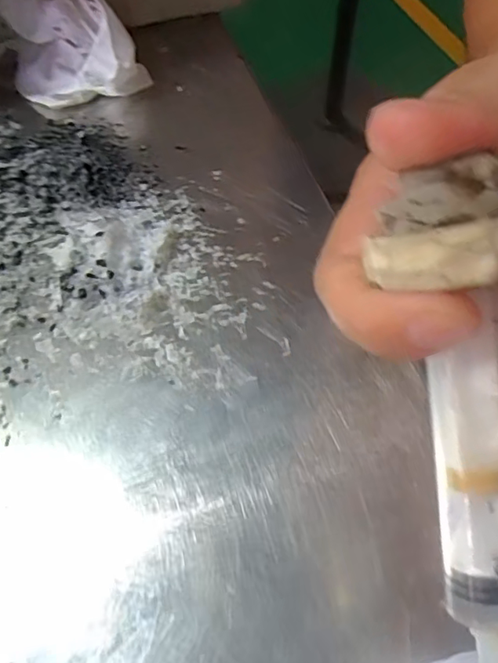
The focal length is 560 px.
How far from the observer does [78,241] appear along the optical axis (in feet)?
0.784

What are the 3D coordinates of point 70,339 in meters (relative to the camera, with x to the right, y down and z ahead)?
(-0.073, 0.003, 0.231)

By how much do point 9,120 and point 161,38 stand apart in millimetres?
104

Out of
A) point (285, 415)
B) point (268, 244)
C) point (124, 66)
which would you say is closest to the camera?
point (285, 415)

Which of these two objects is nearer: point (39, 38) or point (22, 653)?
point (22, 653)

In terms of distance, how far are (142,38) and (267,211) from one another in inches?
5.90

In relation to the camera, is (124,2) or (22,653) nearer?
(22,653)

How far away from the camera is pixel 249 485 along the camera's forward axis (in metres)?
0.210

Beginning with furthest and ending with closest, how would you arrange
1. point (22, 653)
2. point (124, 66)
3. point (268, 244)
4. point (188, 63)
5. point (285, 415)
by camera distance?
point (188, 63) > point (124, 66) > point (268, 244) > point (285, 415) > point (22, 653)

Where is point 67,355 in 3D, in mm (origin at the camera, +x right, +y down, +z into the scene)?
(-73, 9, 229)

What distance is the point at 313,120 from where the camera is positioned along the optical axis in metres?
1.435

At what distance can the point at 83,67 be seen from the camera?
0.294 m

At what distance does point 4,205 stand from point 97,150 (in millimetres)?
53

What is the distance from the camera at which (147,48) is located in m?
0.318

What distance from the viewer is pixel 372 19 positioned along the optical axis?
4.408ft

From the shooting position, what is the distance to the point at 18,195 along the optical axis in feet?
0.865

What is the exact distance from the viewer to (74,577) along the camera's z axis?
0.189 metres

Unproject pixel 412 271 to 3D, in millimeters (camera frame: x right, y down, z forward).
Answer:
(29, -11, 99)

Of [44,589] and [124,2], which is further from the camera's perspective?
[124,2]

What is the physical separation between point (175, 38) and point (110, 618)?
1.017 feet

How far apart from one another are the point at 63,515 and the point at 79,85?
0.731 feet

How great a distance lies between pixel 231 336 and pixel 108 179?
4.19 inches

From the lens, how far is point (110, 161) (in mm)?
280
